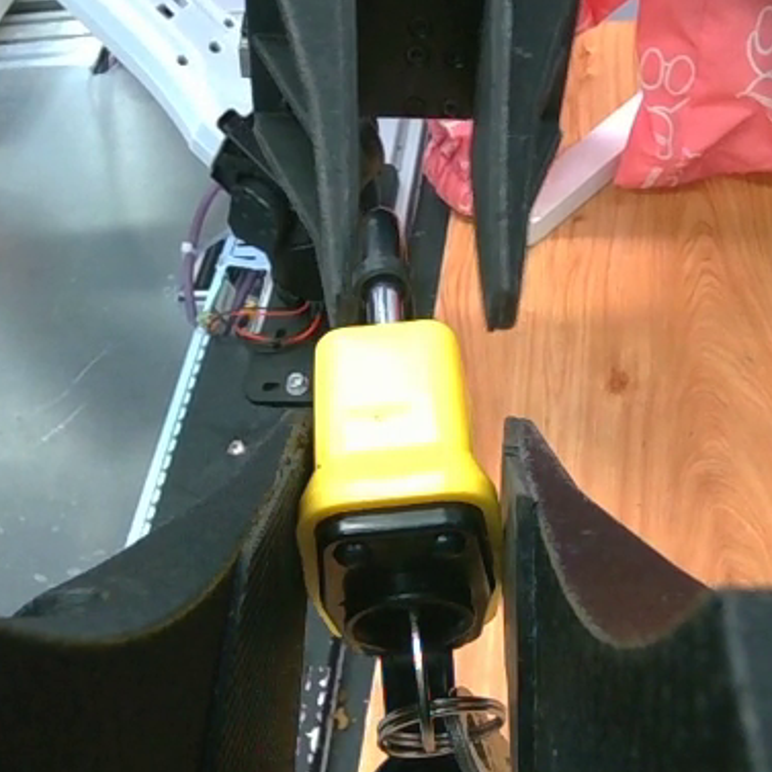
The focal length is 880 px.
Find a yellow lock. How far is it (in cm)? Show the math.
Pixel: (398, 465)
Opposite edges: (313, 479), (487, 476)
Apparent size = √((487 − 313)² + (479 − 476)²) = 174 px
Physical size ≈ 2.3 cm
Distance from the camera = focal length × physical size / apparent size = 880 × 2.3 / 174 = 11.6 cm
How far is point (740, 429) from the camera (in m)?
0.48
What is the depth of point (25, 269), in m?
0.63
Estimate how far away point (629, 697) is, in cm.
4.6
